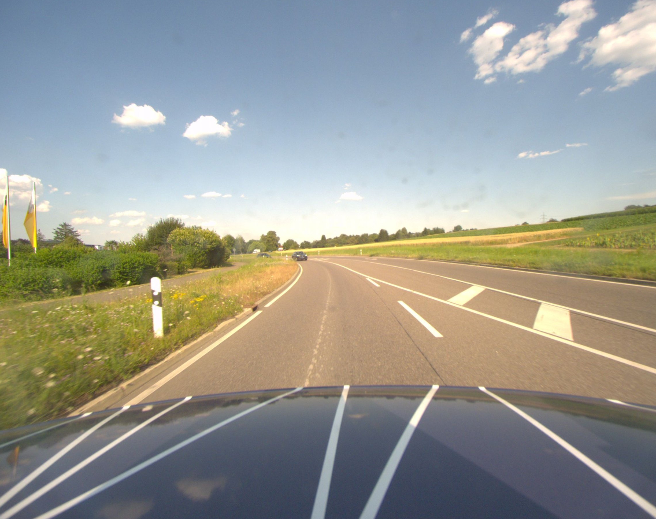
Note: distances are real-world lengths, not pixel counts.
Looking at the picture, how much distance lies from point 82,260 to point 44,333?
438 inches

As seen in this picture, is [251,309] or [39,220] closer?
[251,309]

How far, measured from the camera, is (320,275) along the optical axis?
56.6 feet

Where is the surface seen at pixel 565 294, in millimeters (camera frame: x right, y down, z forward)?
(7036, 1027, 7257)

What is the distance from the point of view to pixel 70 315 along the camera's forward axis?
5.87 metres

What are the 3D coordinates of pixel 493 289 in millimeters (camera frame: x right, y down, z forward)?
(5760, 1016, 8679)

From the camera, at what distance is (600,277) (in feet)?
28.0

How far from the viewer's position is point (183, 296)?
898cm

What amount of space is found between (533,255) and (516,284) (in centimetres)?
844

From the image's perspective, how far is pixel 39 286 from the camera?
10.6 meters

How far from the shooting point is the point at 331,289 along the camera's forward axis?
11.2 meters

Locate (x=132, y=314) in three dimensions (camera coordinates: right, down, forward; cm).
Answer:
(-419, 117, 608)

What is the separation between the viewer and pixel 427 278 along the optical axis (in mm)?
12535

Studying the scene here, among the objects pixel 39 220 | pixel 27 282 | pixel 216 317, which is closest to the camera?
pixel 216 317

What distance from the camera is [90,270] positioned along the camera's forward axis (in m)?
12.7

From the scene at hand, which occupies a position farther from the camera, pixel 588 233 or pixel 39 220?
pixel 588 233

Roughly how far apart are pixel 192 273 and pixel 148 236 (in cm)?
4488

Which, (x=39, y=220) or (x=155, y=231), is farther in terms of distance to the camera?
(x=155, y=231)

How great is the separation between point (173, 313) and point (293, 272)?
1288cm

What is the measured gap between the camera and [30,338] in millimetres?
4399

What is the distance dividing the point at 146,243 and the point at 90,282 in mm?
54503

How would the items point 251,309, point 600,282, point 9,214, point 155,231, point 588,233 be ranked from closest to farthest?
point 251,309, point 600,282, point 9,214, point 588,233, point 155,231

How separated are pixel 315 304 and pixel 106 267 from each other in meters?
11.5
